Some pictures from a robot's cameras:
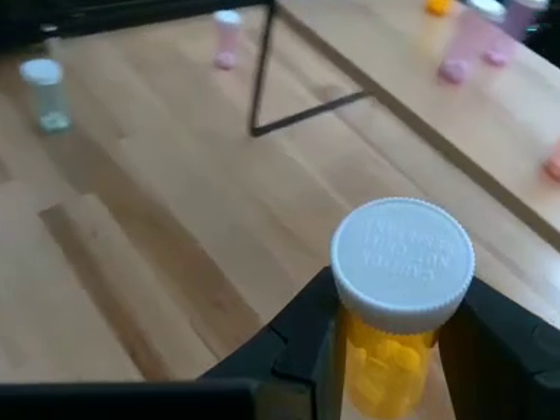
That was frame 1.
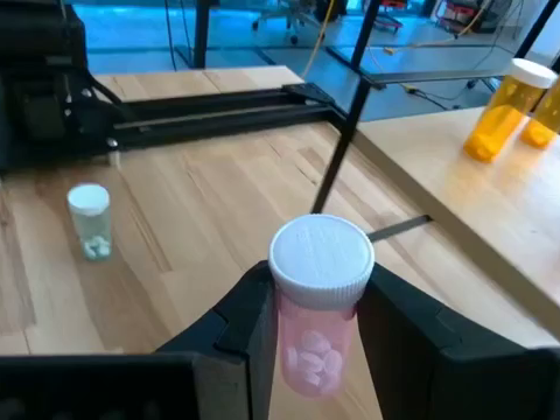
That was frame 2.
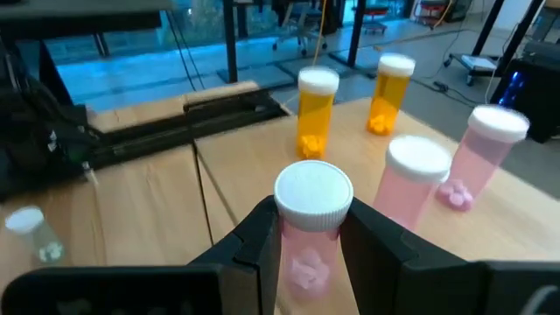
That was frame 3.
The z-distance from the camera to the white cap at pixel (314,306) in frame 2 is 9.0 cm.
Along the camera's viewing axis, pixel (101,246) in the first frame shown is 38.0 cm out.
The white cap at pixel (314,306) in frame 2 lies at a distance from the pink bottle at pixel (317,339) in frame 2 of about 1.7 cm.
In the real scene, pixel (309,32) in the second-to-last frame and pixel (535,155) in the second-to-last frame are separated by 359.2 cm, point to point.
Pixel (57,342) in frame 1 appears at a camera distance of 32.9 cm.
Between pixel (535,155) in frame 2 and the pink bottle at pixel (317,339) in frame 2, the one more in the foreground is the pink bottle at pixel (317,339) in frame 2.
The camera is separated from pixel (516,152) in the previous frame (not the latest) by 27.4 cm.
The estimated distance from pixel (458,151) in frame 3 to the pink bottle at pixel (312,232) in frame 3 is 12.7 cm.
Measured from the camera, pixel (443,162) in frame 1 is 51.2 cm away.
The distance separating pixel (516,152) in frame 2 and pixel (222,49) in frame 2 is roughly 289.1 cm.
